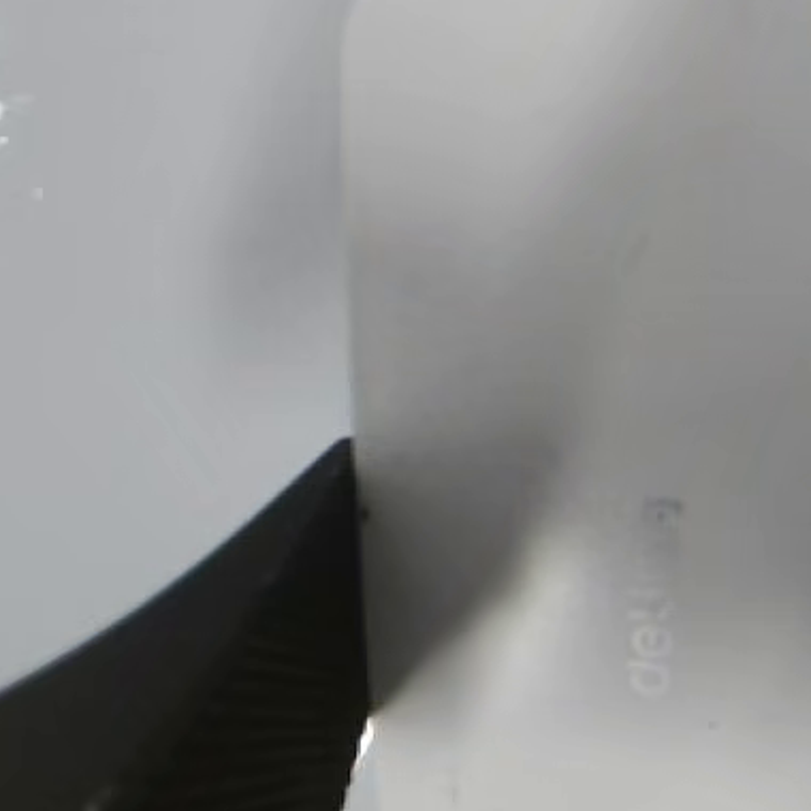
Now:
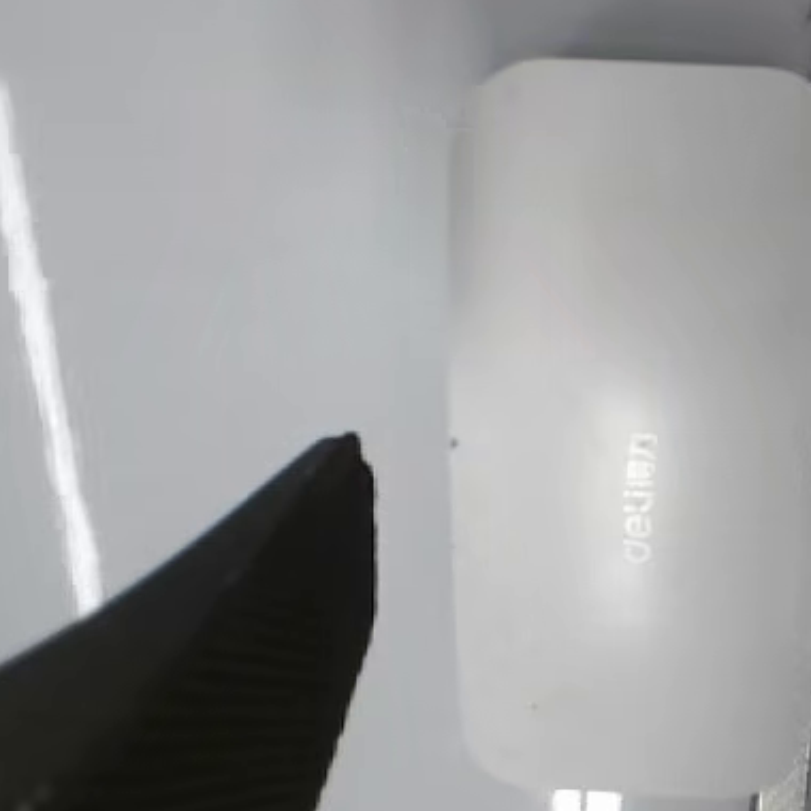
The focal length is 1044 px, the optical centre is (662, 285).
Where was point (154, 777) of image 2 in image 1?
on the gripper
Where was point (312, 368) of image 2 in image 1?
out of view
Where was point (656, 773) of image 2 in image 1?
out of view
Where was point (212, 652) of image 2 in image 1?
on the gripper
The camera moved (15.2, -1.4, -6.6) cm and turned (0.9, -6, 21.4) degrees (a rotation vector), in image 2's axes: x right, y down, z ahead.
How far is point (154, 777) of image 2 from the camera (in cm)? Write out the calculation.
In image 1: it moves with the camera, so can't triangulate
Estimated depth ≈ 6.9 cm
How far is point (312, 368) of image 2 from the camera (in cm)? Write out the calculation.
In image 1: out of view, so can't triangulate
Estimated depth ≈ 19.7 cm
